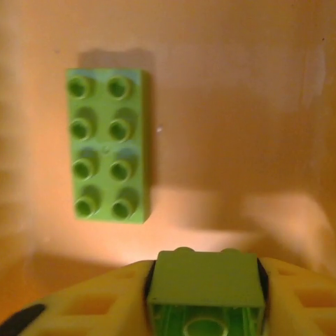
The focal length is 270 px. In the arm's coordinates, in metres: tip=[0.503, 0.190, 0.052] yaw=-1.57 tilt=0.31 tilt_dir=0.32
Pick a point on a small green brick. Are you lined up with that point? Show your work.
Small green brick: pixel (204, 276)
Spot straight below the gripper: (206, 272)
Gap right in the image ≈ 0.000 m
Gap up in the image ≈ 0.004 m
Image right, in the arm's axes = (cos(yaw), sin(yaw)) = (cos(-1.57), sin(-1.57)) = (0.001, -1.000)
Image up, in the arm's axes = (-sin(yaw), cos(yaw)) = (1.000, 0.001)
Move = gap right * image right + gap up * image up = 0.000 * (0.001, -1.000) + 0.004 * (1.000, 0.001) = (0.004, 0.000) m
Target = tip + move = (0.503, 0.190) + (0.004, 0.000) = (0.507, 0.190) m
Distance to move = sqrt(0.004^2 + 0.000^2) = 0.004 m
Lined up (within 0.02 m)? 0.004 < 0.02, so yes
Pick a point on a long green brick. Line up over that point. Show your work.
Long green brick: pixel (108, 145)
Spot straight below the gripper: (206, 272)
Gap right in the image ≈ -0.041 m
Gap up in the image ≈ 0.042 m
Image right, in the arm's axes = (cos(yaw), sin(yaw)) = (cos(-1.57), sin(-1.57)) = (0.001, -1.000)
Image up, in the arm's axes = (-sin(yaw), cos(yaw)) = (1.000, 0.001)
Move = gap right * image right + gap up * image up = -0.041 * (0.001, -1.000) + 0.042 * (1.000, 0.001) = (0.042, 0.041) m
Target = tip + move = (0.503, 0.190) + (0.042, 0.041) = (0.545, 0.231) m
Distance to move = sqrt(0.042^2 + 0.041^2) = 0.059 m
Lined up before moving (within 0.02 m)? 0.059 >= 0.02, so no
